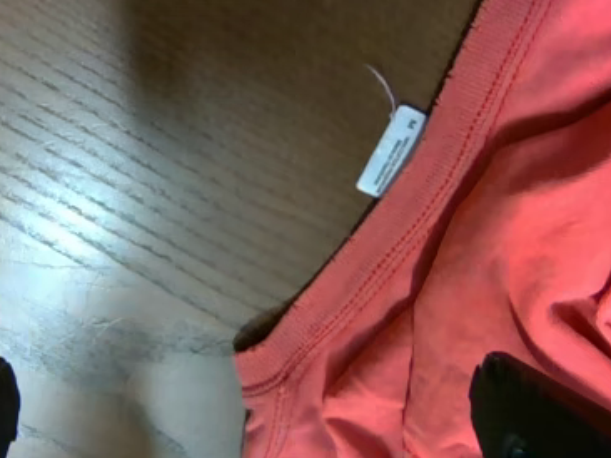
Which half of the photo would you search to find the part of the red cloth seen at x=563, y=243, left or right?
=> right
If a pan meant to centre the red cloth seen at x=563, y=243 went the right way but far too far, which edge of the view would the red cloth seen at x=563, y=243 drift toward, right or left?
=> left
